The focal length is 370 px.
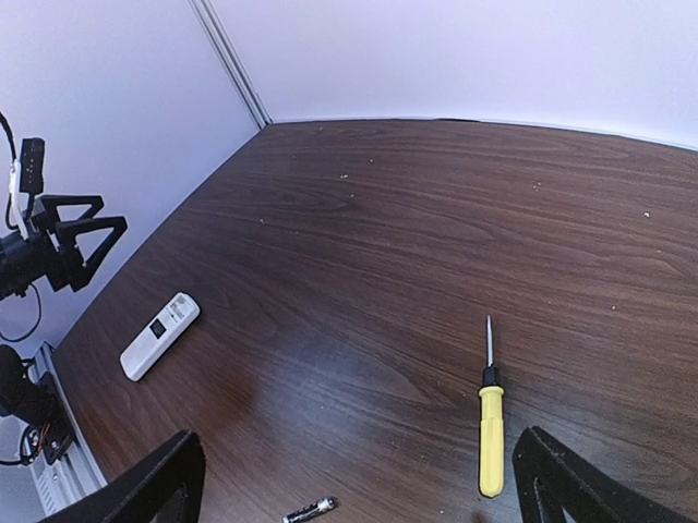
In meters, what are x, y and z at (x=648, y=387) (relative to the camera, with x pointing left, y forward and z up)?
(-0.230, 0.214, -0.100)

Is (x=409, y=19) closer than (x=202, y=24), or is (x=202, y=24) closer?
(x=409, y=19)

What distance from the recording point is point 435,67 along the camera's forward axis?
0.532 metres

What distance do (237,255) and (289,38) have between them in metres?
0.457

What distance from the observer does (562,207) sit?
14.44 inches

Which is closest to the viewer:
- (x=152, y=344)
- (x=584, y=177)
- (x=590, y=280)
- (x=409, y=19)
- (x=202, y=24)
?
(x=590, y=280)

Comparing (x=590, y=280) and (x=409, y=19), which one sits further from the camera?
(x=409, y=19)

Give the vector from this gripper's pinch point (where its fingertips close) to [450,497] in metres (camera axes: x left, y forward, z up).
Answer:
(-0.067, 0.130, -0.116)

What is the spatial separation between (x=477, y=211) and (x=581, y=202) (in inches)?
4.94

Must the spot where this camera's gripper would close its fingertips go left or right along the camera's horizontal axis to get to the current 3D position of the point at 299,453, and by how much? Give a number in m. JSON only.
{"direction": "left", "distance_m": 0.048}

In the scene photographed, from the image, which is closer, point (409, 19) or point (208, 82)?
point (409, 19)

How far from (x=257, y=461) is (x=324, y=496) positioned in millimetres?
72

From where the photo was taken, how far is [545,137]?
45.9 cm

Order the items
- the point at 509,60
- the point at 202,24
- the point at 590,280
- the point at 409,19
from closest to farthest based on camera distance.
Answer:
the point at 590,280 < the point at 509,60 < the point at 409,19 < the point at 202,24

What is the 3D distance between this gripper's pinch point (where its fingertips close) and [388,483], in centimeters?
19.2

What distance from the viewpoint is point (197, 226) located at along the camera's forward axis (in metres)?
0.606

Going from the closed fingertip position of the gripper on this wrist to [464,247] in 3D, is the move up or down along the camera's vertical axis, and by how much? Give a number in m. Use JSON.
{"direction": "up", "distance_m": 0.067}

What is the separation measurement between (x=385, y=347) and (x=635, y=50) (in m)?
0.484

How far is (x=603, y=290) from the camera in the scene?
28.5cm

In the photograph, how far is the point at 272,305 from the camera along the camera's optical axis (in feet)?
1.360

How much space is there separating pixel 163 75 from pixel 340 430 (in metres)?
0.759

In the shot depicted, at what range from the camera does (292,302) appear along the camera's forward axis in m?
0.406

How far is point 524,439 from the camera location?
89 millimetres

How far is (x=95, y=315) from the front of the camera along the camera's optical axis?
543 millimetres

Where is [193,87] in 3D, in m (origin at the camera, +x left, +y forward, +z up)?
(0.362, 0.718, 0.386)

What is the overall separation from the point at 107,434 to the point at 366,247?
0.405 metres

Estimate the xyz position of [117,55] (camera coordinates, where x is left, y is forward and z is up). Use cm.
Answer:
(47.3, 55.4, 40.8)
